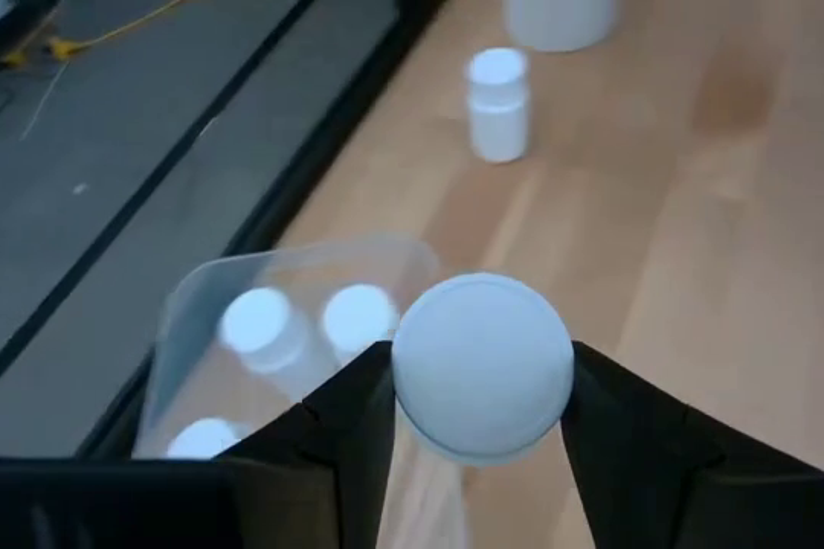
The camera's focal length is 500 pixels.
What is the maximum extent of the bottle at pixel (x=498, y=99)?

0.08 m.

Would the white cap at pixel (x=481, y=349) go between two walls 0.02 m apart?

No.

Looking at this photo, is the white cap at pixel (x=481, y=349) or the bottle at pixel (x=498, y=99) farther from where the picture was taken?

The bottle.

